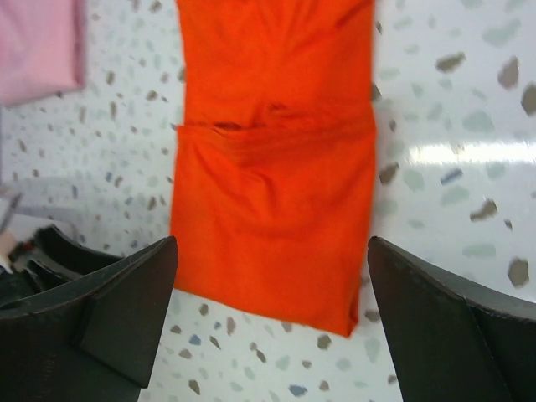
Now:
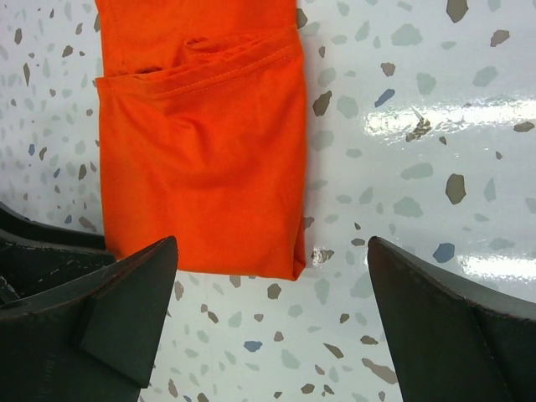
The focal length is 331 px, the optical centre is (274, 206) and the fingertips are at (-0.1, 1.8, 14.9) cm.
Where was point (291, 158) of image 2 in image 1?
[355, 222]
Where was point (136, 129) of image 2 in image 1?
[209, 174]
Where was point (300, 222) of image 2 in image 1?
[357, 282]
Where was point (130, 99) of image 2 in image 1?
[205, 147]
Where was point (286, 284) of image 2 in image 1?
[337, 337]
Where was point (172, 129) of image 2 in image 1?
[243, 180]
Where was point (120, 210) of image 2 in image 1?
[185, 245]
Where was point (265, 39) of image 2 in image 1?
[340, 114]
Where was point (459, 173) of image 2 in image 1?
[523, 258]
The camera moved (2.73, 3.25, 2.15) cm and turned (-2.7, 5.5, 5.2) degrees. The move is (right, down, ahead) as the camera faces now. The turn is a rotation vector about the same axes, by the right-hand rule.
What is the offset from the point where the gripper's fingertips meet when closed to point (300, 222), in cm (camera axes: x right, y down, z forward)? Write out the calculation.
Same point in image 1: (357, 282)
Lens distortion: small
Without the rotation = (357, 282) rotated by (2.7, -5.5, -5.2) degrees = (329, 258)
Disparity in y = 258 − 222 = 36 px
Pixels from centre = 258 − 206 = 52 px
Depth = (focal length × move down − pixels from centre × move ahead) ÷ disparity = (331 × 3.25 − 52 × 2.15) ÷ 36 = (1075.75 − 111.8) ÷ 36 = 963.95 ÷ 36 = 26.8 cm
Right of the camera = (x − centre x) × depth ÷ focal length = (300 − 274) × 26.8 ÷ 331 = 2.1 cm
Down from the camera = (y − centre y) × depth ÷ focal length = (222 − 206) × 26.8 ÷ 331 = 1.3 cm
From the fingertips = (right, down, depth) − fingertips = (2.1, 1.3, 26.8) − (-0.1, 1.8, 14.9) = (2.2, -0.5, 11.9) cm
Between the fingers? no
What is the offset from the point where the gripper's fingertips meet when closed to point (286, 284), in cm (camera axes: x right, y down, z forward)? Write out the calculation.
Same point in image 1: (337, 337)
Lens distortion: small
Without the rotation = (337, 337) rotated by (2.7, -5.5, -5.2) degrees = (314, 313)
Disparity in y = 313 − 284 = 29 px
Pixels from centre = 313 − 206 = 107 px
Depth = (focal length × move down − pixels from centre × move ahead) ÷ disparity = (331 × 3.25 − 107 × 2.15) ÷ 29 = (1075.75 − 230.05) ÷ 29 = 845.7 ÷ 29 = 29.2 cm
Right of the camera = (x − centre x) × depth ÷ focal length = (286 − 274) × 29.2 ÷ 331 = 1.1 cm
Down from the camera = (y − centre y) × depth ÷ focal length = (284 − 206) × 29.2 ÷ 331 = 6.9 cm
From the fingertips = (right, down, depth) − fingertips = (1.1, 6.9, 29.2) − (-0.1, 1.8, 14.9) = (1.2, 5.1, 14.3) cm
Between the fingers? no
